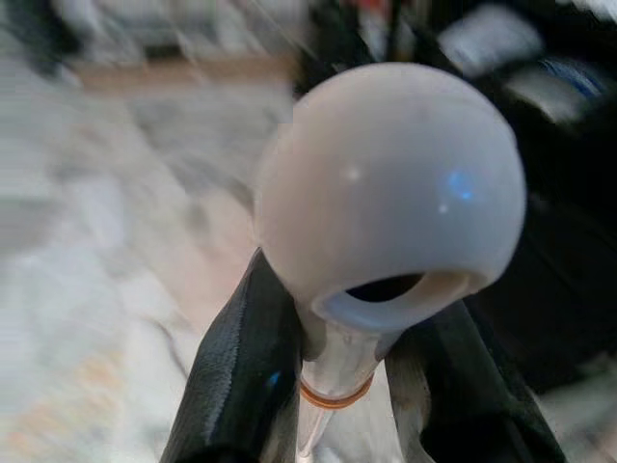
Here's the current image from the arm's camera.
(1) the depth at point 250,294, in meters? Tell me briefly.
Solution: Point 250,294 is at a depth of 0.068 m.
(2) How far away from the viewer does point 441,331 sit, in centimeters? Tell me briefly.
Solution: From where the picture was taken, point 441,331 is about 6.7 cm away.
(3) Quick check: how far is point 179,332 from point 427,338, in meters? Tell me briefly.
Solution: The distance separating point 179,332 and point 427,338 is roughly 0.943 m.
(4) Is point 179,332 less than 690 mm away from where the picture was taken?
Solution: No.
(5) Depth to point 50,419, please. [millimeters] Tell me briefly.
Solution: In camera coordinates, point 50,419 has a depth of 804 mm.
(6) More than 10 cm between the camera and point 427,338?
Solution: No.
